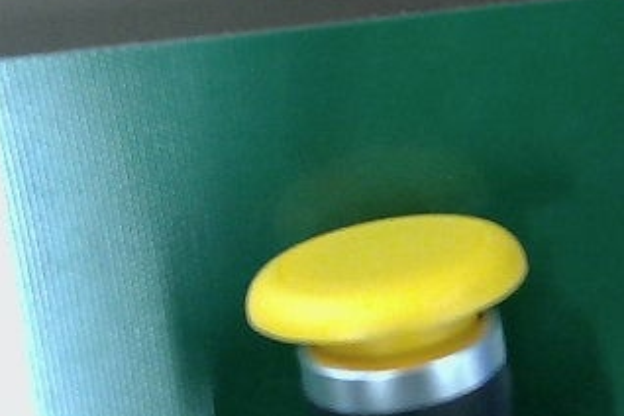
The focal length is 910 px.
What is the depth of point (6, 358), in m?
0.153
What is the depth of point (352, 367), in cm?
13.1
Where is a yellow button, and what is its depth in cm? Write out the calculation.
Location: (389, 289)
Endpoints: (254, 325), (525, 257)
Size in the image = √((525 − 254)² + (325 − 257)²) = 279 px
True size ≈ 4.3 cm
Distance from the camera = focal length × true size / size in the image = 910 × 4.3 / 279 = 14.0 cm
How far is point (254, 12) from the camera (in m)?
0.215
